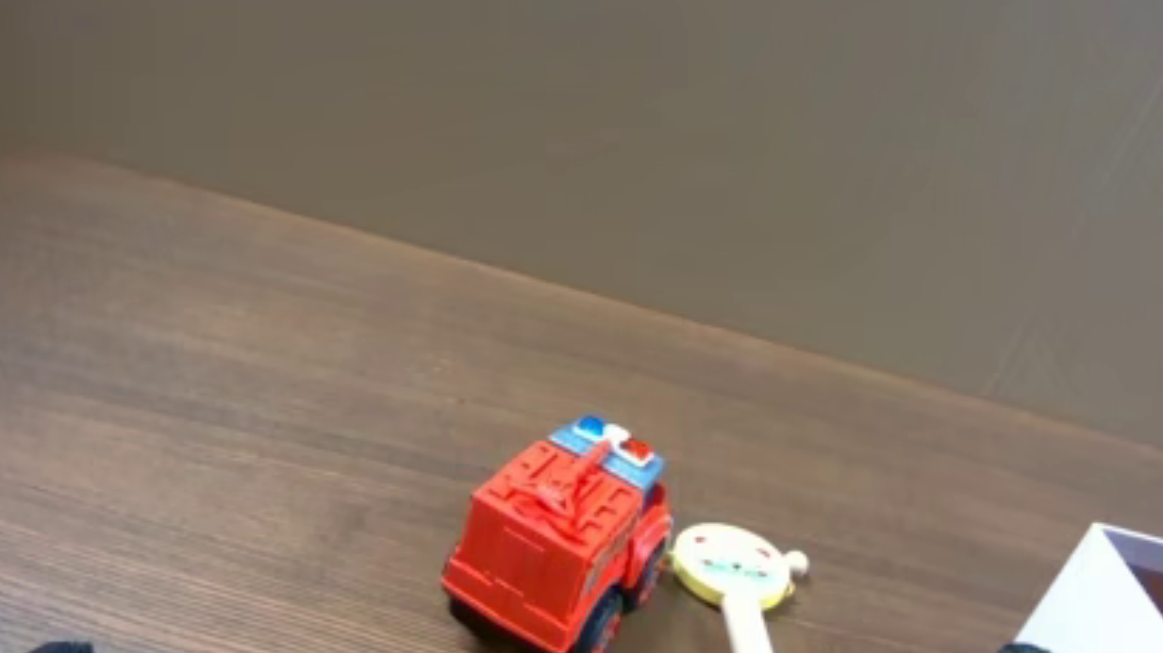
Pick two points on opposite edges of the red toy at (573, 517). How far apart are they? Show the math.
Real span: about 8.3 cm
Edges: (517, 634), (617, 428)
Apparent span = sqrt((617 - 517)^2 + (634 - 428)^2) = 229 px
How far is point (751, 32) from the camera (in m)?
0.538
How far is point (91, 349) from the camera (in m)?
0.437
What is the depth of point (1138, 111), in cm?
52.9
